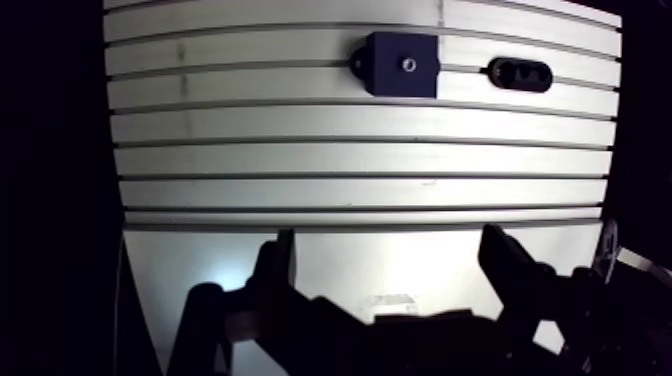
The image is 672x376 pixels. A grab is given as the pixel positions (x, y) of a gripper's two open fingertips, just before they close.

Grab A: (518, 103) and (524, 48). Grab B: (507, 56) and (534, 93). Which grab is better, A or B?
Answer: A

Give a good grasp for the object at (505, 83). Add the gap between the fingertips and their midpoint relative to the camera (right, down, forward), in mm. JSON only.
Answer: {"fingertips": [[520, 97], [521, 52]], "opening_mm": 64, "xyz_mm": [276, -162, 464]}

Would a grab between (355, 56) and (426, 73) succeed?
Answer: No

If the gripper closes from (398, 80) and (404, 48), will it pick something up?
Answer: No

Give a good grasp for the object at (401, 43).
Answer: [[392, 28], [410, 101]]

